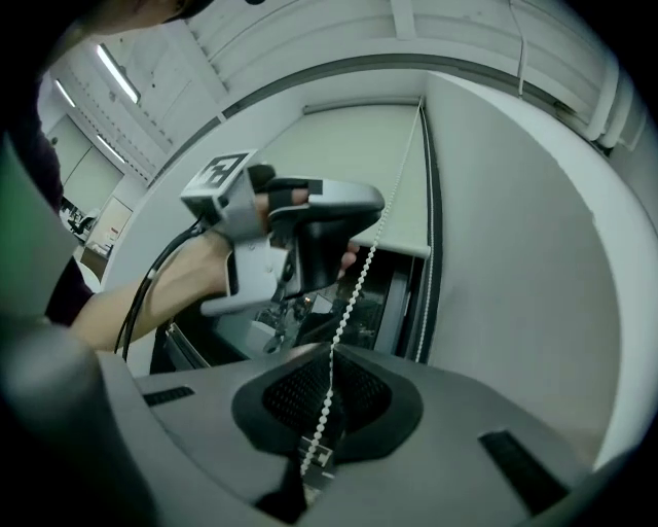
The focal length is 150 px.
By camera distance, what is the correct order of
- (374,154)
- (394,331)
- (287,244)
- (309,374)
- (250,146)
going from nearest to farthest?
1. (309,374)
2. (287,244)
3. (394,331)
4. (374,154)
5. (250,146)

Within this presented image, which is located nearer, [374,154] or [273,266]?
[273,266]

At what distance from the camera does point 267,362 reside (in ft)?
0.23

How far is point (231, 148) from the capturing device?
0.53 metres

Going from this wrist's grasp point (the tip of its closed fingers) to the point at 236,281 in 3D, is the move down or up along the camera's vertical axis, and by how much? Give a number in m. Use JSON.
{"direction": "up", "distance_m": 0.040}

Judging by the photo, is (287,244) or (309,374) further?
(287,244)

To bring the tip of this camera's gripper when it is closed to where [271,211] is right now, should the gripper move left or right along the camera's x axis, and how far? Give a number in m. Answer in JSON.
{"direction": "left", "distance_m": 0.044}

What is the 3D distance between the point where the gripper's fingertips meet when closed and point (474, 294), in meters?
0.17

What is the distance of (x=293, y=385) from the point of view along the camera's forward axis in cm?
6.7

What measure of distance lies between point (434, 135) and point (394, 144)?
16.2cm

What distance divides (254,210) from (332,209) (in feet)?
0.20

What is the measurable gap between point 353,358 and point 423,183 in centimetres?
42.0

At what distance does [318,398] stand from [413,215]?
1.127 feet

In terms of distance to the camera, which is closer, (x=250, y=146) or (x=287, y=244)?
(x=287, y=244)

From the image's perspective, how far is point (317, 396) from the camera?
0.277 feet

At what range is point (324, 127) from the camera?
617 mm

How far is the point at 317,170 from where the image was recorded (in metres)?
0.44

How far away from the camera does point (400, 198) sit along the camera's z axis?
325 millimetres

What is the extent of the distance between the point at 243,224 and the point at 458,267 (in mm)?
264

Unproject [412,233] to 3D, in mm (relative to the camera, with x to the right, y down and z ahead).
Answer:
(162, -63, 284)

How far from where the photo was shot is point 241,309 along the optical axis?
0.10 meters

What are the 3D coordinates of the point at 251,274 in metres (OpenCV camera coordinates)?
(-0.057, 0.007, 0.103)

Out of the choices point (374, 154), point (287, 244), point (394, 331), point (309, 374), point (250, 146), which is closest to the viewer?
point (309, 374)

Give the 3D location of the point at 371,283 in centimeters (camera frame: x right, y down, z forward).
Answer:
(8.0, 3.7, 29.8)

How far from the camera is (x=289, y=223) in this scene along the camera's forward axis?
0.13 metres

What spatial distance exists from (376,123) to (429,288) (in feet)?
2.43

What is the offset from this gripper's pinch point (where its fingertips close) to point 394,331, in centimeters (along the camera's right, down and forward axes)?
(12.1, 6.8, 14.9)
